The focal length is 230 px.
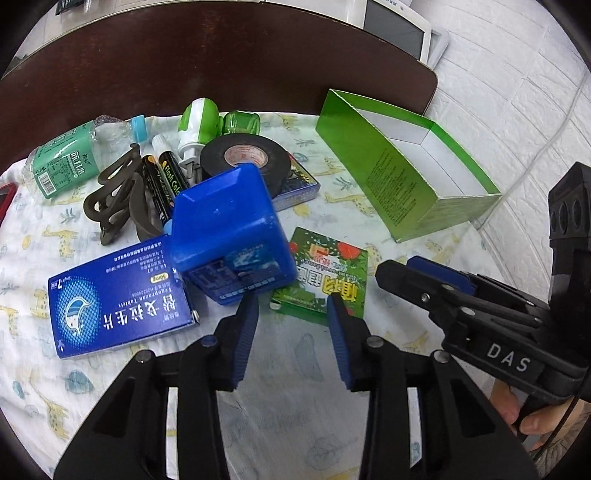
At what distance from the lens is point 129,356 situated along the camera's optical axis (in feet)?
0.315

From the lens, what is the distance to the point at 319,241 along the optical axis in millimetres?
161

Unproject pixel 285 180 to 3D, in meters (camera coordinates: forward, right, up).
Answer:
(0.176, -0.009, 0.050)

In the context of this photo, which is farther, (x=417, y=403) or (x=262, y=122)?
(x=262, y=122)

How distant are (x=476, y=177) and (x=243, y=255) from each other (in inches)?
17.34

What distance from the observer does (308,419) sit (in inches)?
4.13

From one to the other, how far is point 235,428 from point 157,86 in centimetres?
31.2

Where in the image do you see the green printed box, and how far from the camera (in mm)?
(325, 273), 148 mm

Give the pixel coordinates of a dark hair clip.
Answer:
(114, 192)

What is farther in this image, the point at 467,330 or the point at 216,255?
the point at 216,255

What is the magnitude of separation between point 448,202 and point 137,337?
0.255 m

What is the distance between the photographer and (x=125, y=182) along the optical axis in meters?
0.128

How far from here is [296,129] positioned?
0.287 m

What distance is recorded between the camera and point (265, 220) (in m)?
0.089

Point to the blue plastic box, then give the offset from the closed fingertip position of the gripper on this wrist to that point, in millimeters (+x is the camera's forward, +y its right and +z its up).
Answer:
(229,236), offset (-43, -26, 37)

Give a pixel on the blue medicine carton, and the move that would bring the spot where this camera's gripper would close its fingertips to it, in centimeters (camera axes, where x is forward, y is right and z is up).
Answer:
(118, 299), offset (-3.6, -9.9, 0.3)

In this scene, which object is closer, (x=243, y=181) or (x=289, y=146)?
(x=243, y=181)

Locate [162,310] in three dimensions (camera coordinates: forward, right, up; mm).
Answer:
(100, -70, -36)

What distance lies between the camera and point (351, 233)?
0.202m

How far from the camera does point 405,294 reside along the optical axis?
0.118 m

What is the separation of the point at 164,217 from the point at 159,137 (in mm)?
118
